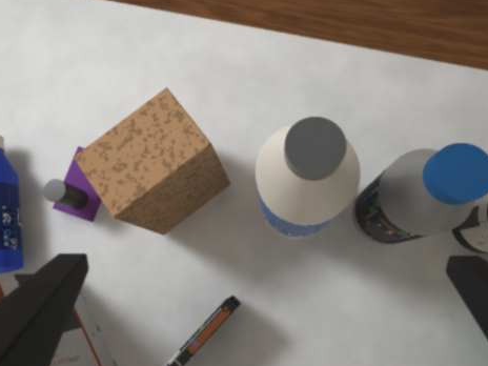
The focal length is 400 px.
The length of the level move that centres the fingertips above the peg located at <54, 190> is 18.8 cm.
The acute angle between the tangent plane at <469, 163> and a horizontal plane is 0°.
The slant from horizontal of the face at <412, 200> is 66°.
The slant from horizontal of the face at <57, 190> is 1°.
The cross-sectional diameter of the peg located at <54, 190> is 1.9 cm.
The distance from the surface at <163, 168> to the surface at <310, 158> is 9.9 cm.
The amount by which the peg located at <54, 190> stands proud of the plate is 4.3 cm.
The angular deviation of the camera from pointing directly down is 13°.
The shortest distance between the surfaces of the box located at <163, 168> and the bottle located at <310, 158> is 3.0 cm.
